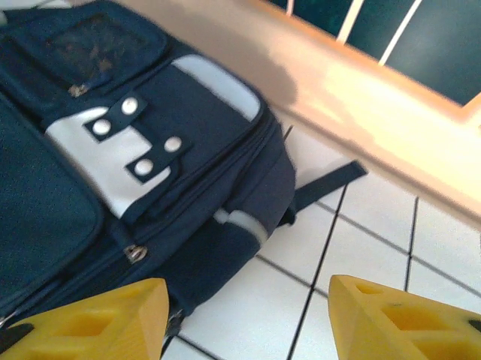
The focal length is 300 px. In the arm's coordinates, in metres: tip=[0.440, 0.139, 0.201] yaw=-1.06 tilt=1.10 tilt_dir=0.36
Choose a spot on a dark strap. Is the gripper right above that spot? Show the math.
Dark strap: at (314, 190)
Going straight down, the gripper lands at: (183, 354)
Offset right in the picture ≈ 0.141 m
Offset up in the picture ≈ 0.179 m
Picture right, in the arm's axes = (cos(yaw), sin(yaw)) = (cos(-1.06), sin(-1.06)) = (0.489, -0.872)
Picture up, in the arm's axes = (-sin(yaw), cos(yaw)) = (0.872, 0.489)
Move = offset right × picture right + offset up × picture up = 0.141 × (0.489, -0.872) + 0.179 × (0.872, 0.489) = (0.225, -0.035) m
Goal = tip + move = (0.440, 0.139) + (0.225, -0.035) = (0.665, 0.104) m
Length of the move = √(0.225² + (-0.035)²) = 0.228 m
Lined up (within 0.02 m)? 0.228 ≥ 0.02, so no
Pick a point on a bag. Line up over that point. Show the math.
Bag: at (158, 172)
Going straight down, the gripper lands at: (183, 354)
Offset right in the picture ≈ -0.042 m
Offset up in the picture ≈ 0.131 m
Picture right, in the arm's axes = (cos(yaw), sin(yaw)) = (cos(-1.06), sin(-1.06)) = (0.489, -0.872)
Picture up, in the arm's axes = (-sin(yaw), cos(yaw)) = (0.872, 0.489)
Move = offset right × picture right + offset up × picture up = -0.042 × (0.489, -0.872) + 0.131 × (0.872, 0.489) = (0.094, 0.101) m
Goal = tip + move = (0.440, 0.139) + (0.094, 0.101) = (0.534, 0.240) m
Length of the move = √(0.094² + 0.101²) = 0.138 m
Already lined up (within 0.02 m)? 0.138 ≥ 0.02, so no
